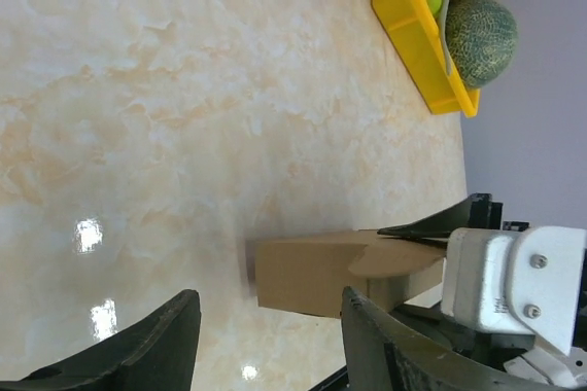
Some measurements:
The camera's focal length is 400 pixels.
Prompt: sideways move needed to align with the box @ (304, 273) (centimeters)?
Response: 2.5 centimetres to the right

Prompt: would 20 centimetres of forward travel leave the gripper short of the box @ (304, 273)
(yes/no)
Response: no

